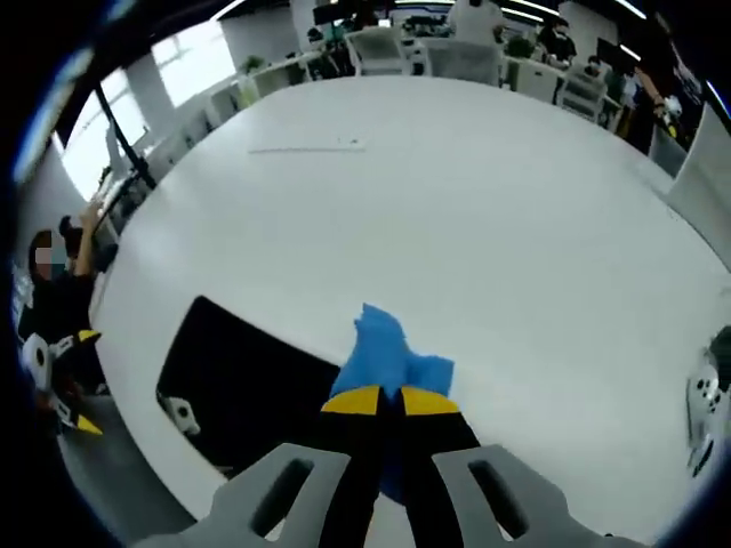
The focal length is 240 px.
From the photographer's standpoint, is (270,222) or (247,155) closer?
(270,222)

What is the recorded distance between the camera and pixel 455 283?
22.0cm

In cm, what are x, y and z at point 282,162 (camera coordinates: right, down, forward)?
(-17.4, -21.0, 37.3)

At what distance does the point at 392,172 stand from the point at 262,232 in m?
0.195

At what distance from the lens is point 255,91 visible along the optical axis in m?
2.393

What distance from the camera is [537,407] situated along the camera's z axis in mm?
153

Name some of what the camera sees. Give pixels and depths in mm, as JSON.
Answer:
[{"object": "blue cleaning cloth", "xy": [391, 354], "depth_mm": 115}]

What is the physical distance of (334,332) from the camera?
0.685ft

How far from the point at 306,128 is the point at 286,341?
0.467 meters

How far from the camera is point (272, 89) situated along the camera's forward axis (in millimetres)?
2584

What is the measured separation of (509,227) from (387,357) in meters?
0.223

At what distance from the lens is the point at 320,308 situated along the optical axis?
0.222 m

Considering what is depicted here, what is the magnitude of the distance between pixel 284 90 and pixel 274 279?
1.021 m

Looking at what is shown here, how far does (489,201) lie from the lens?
271 mm

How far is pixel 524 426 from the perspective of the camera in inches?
5.78

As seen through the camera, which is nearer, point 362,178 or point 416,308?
point 416,308

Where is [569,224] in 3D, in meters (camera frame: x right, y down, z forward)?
(0.255, -0.074, 0.244)
